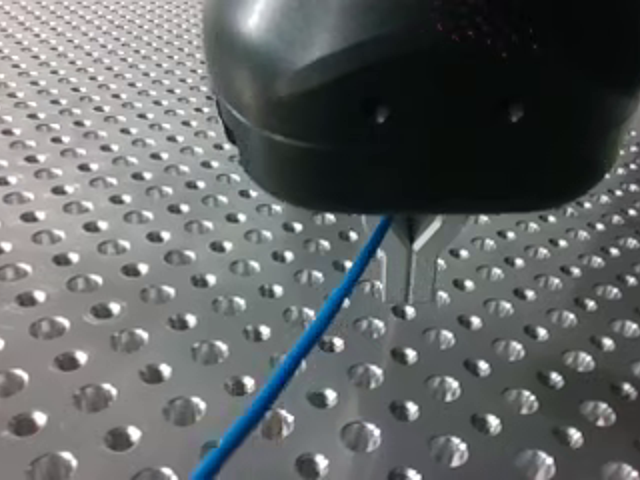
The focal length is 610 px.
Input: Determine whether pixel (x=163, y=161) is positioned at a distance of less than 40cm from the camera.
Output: yes
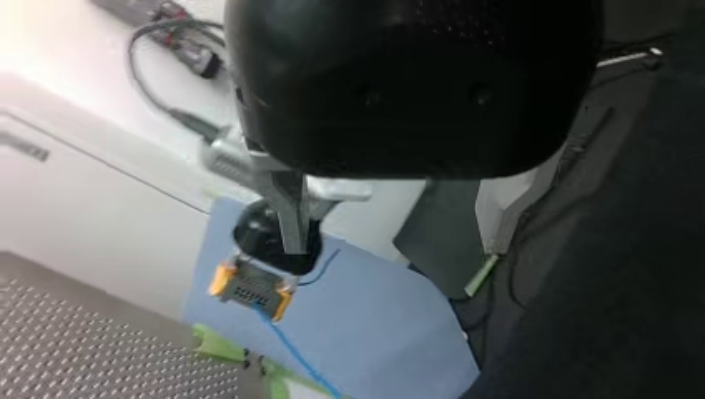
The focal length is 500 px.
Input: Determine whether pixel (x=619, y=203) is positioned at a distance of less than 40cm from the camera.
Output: no
